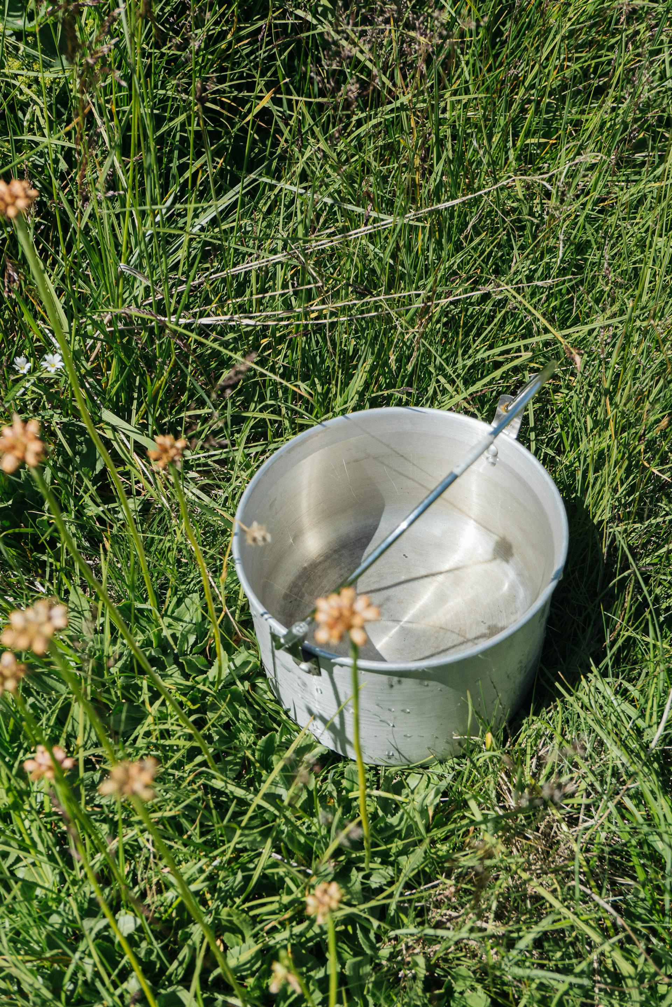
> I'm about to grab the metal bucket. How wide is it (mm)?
242 mm
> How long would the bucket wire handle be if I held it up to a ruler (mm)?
278 mm
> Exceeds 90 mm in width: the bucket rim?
Yes
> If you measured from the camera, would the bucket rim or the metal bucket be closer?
The bucket rim
